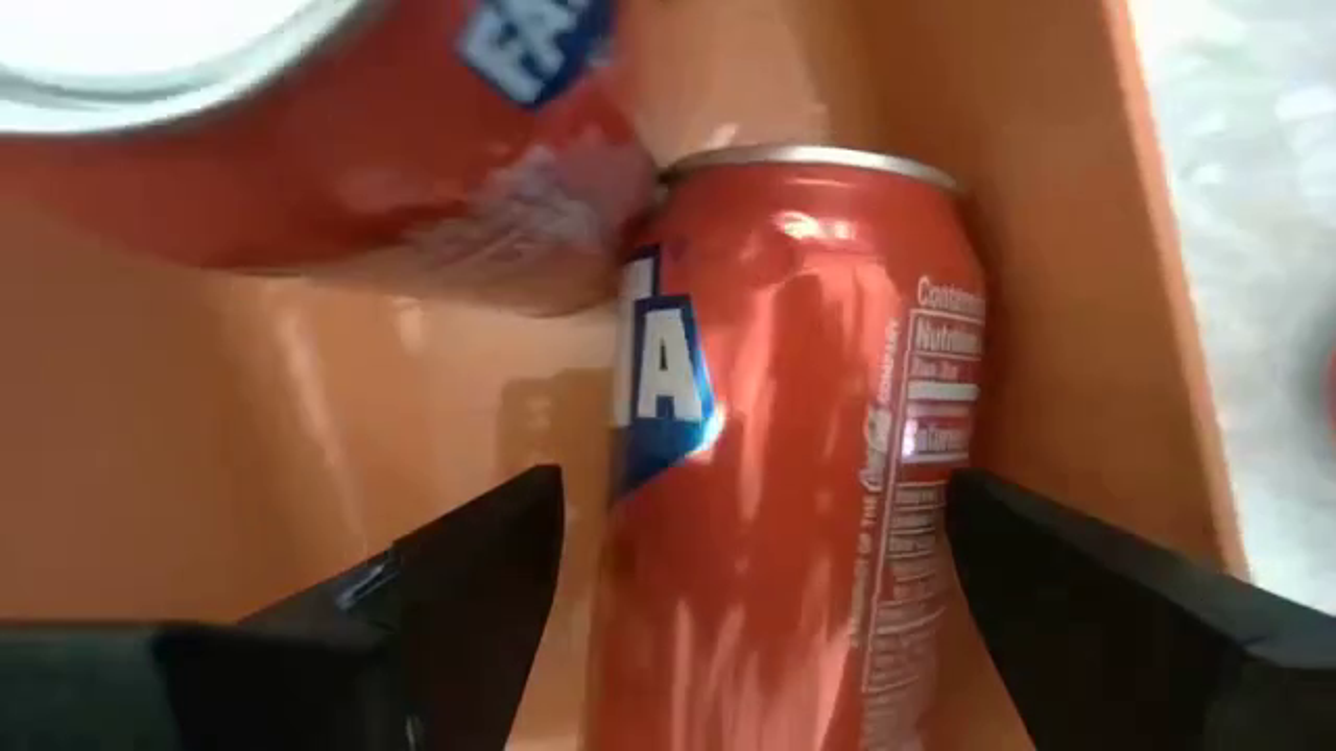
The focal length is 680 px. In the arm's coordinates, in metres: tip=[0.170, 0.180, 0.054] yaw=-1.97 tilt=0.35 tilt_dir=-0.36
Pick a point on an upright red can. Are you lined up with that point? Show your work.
Upright red can: at (804, 418)
Spot straight below the gripper: (736, 500)
Error right in the picture ≈ 0.008 m
Error up in the picture ≈ 0.014 m
Picture right, in the arm's axes = (cos(yaw), sin(yaw)) = (cos(-1.97), sin(-1.97)) = (-0.389, -0.921)
Picture up, in the arm's axes = (-sin(yaw), cos(yaw)) = (0.921, -0.389)
Move = error right × picture right + error up × picture up = 0.008 × (-0.389, -0.921) + 0.014 × (0.921, -0.389) = (0.010, -0.013) m
Target = tip + move = (0.170, 0.180) + (0.010, -0.013) = (0.180, 0.167) m
Distance to move = √(0.010² + (-0.013)²) = 0.016 m
Lined up (within 0.02 m)? 0.016 < 0.02, so yes
